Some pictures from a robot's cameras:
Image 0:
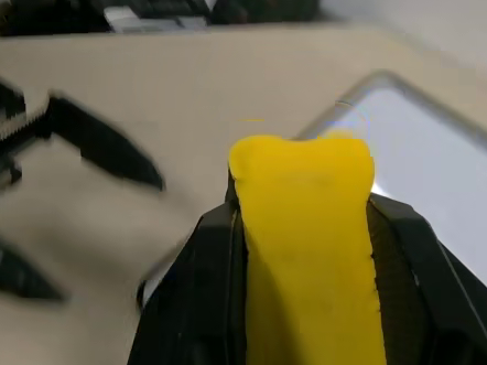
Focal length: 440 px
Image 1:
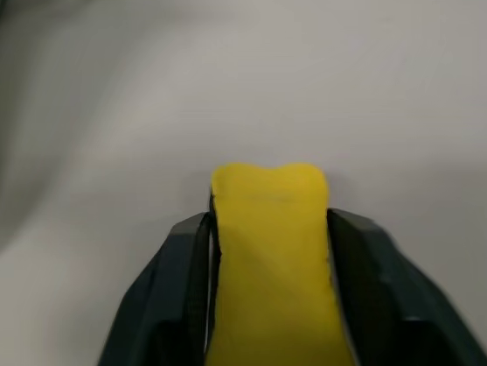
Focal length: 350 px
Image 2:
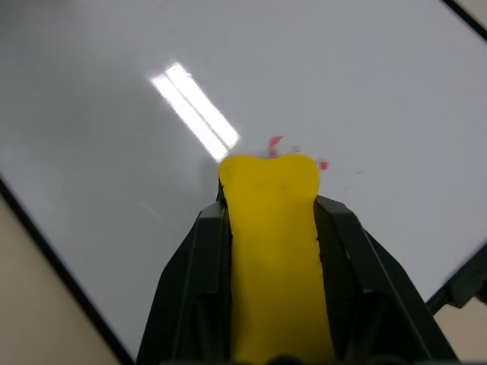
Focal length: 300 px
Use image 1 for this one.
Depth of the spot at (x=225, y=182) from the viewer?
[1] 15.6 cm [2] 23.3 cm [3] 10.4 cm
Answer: [3]
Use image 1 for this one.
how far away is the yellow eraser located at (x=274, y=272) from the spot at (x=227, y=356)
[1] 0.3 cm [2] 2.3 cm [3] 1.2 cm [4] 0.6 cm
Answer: [2]
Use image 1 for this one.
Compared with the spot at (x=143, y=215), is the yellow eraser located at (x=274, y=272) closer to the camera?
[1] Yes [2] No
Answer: [1]
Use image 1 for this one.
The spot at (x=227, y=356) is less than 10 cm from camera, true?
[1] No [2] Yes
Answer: [2]
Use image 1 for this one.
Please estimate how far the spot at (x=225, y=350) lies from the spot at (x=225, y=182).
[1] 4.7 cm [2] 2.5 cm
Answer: [1]
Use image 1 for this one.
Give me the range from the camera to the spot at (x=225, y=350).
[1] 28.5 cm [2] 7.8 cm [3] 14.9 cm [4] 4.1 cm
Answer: [2]
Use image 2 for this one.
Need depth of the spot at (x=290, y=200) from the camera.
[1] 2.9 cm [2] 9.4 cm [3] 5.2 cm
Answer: [2]
